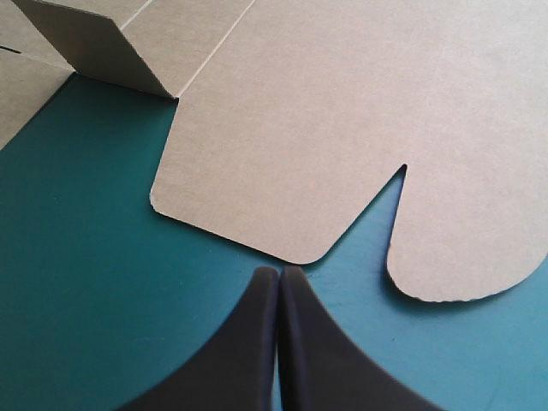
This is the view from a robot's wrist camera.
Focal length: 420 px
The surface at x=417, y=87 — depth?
roughly 34.4 cm
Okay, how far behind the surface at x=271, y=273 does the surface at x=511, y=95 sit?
roughly 22.6 cm
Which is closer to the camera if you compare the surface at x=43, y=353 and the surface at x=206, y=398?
the surface at x=206, y=398
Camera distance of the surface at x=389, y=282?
roughly 25.0 cm
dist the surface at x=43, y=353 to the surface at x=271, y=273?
roughly 18.5 cm
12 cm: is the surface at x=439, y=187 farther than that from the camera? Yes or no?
yes
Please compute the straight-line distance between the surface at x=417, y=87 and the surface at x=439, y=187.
roughly 9.7 cm
